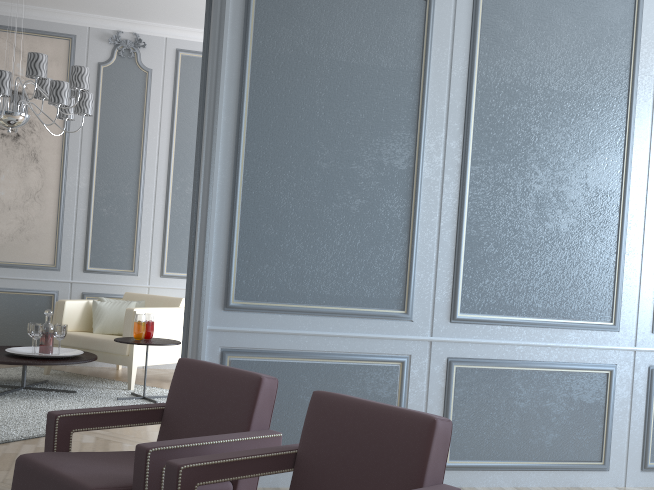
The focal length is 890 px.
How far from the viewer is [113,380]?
252 inches

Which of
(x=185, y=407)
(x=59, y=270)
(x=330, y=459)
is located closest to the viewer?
(x=330, y=459)

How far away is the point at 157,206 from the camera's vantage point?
723 centimetres

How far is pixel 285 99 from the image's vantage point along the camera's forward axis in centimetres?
376

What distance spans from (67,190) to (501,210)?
4.20 m

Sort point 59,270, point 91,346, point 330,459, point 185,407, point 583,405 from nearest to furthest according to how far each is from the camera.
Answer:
point 330,459
point 185,407
point 583,405
point 91,346
point 59,270

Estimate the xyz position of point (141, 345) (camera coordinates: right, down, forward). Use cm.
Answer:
(-126, 68, 610)

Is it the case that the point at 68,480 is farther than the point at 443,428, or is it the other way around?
the point at 68,480

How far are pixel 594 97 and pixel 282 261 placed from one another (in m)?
1.65

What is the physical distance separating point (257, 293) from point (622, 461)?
6.29 feet

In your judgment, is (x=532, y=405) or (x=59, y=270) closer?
(x=532, y=405)

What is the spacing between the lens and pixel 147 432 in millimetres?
4731

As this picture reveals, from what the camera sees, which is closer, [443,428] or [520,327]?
[443,428]

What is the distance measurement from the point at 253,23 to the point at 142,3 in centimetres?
318

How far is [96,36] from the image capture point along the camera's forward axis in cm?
714

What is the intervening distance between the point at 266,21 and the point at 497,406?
1.97 m

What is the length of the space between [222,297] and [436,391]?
3.39 ft

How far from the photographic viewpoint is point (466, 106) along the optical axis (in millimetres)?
3935

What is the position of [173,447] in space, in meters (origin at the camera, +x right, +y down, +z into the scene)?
(-0.40, 0.53, 2.35)

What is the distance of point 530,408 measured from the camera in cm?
400

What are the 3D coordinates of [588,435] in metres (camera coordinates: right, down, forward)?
(1.23, 0.89, 4.07)

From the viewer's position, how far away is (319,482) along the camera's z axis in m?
2.28

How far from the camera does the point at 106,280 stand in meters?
7.15
